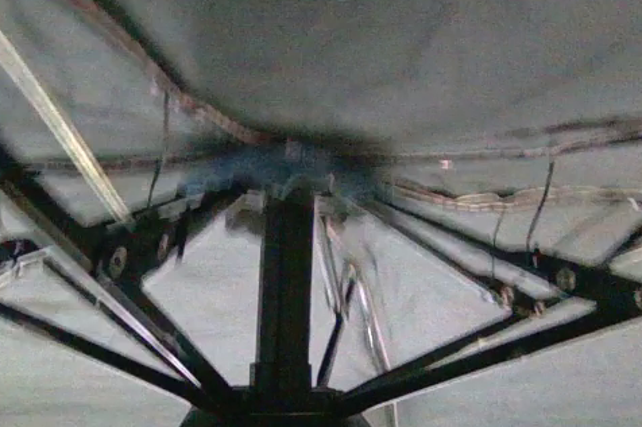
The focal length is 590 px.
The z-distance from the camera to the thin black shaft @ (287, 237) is 5.1 in.
